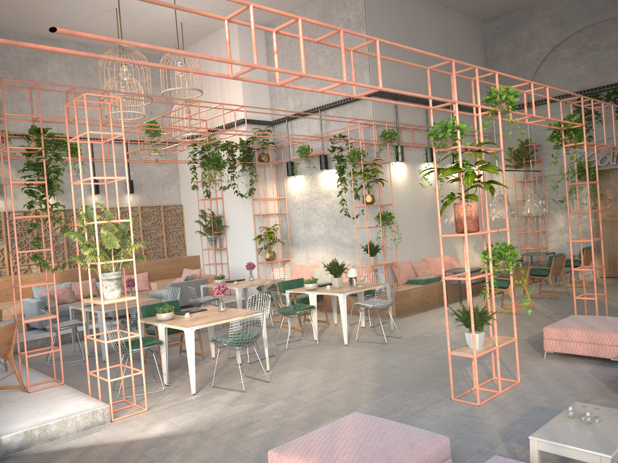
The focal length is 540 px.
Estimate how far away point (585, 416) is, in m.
3.727
